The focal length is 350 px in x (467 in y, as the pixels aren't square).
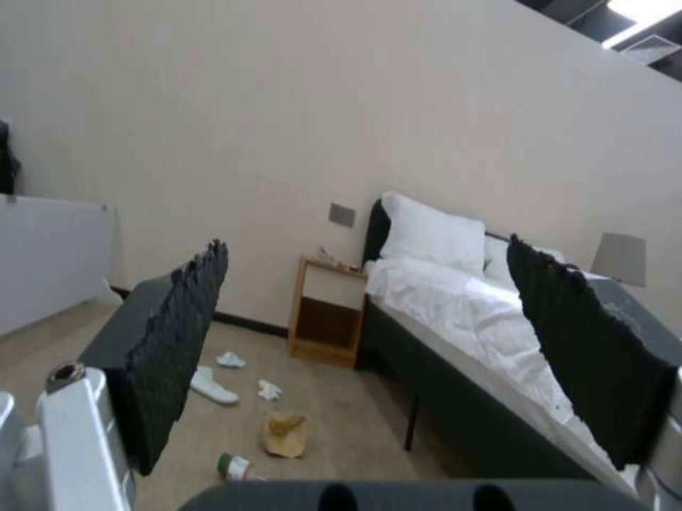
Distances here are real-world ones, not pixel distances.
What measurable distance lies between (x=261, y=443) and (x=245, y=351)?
2.524 ft

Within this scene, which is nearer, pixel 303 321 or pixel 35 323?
pixel 35 323

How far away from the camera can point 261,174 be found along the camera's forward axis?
7.358ft

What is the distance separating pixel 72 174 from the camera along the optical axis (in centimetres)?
200.6

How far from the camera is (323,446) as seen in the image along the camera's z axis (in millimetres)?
1256

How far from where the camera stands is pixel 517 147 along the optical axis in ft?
8.448

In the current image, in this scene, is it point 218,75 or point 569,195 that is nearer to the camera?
point 218,75

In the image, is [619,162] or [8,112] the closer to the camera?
[8,112]

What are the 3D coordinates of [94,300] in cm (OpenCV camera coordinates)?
(-137.1, 19.0, 189.4)

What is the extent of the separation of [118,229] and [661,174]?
4.127 meters

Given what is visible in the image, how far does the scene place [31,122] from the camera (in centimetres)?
194.7

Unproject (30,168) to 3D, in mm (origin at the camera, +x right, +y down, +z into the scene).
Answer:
(-1777, -371, 1960)

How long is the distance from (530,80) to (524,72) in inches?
2.54

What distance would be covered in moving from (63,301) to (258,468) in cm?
126.3

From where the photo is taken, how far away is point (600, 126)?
2706mm

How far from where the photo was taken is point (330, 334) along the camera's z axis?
2.143 meters

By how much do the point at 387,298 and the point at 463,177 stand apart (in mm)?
1216

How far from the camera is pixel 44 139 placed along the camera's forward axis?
196.5 cm

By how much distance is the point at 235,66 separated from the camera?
85.02 inches

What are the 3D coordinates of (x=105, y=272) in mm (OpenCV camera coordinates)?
(-1390, 76, 2014)

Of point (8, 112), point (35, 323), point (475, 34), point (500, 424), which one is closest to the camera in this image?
point (500, 424)

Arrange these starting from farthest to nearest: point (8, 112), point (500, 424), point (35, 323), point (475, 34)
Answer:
1. point (475, 34)
2. point (8, 112)
3. point (35, 323)
4. point (500, 424)

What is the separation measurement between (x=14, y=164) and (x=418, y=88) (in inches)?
96.94
